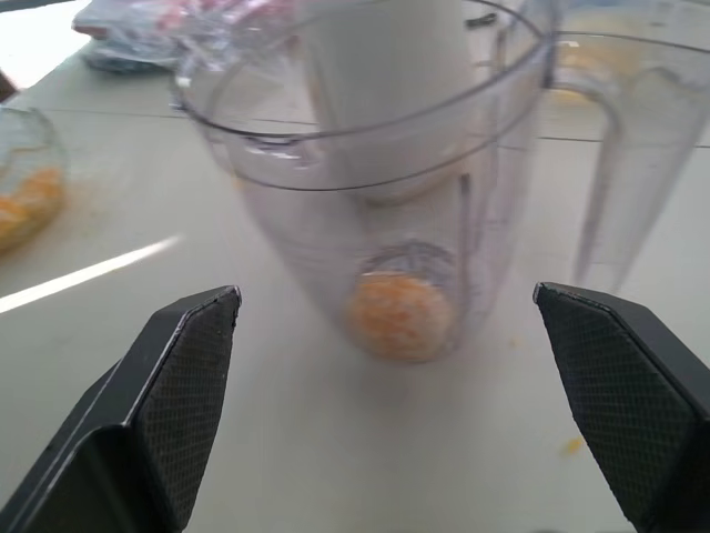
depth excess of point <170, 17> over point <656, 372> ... 48.5cm
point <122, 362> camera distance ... 6.5cm
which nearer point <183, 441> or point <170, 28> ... point <183, 441>
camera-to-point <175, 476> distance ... 6.4cm
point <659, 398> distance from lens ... 6.1cm
